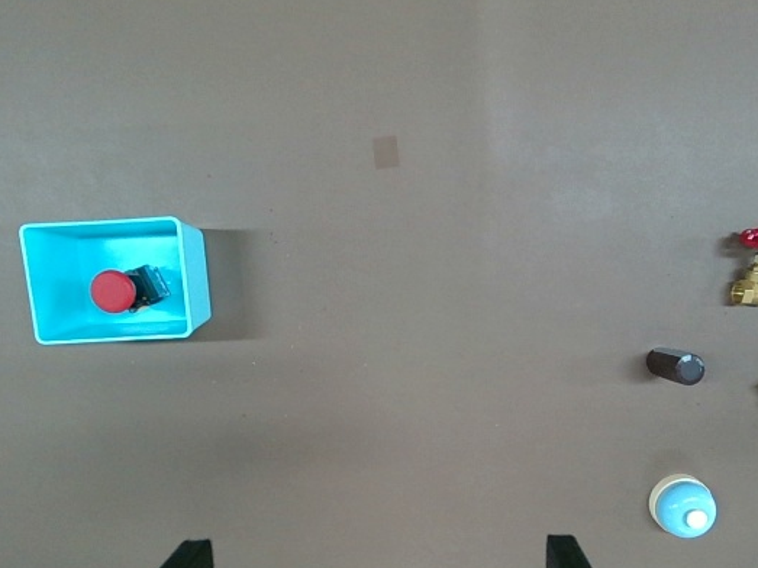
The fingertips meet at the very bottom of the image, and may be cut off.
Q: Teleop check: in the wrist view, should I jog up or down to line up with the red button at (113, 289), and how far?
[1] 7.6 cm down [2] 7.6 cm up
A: 2
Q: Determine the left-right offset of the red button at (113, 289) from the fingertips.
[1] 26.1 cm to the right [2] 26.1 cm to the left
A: 2
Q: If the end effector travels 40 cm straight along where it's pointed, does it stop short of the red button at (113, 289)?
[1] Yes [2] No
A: 2
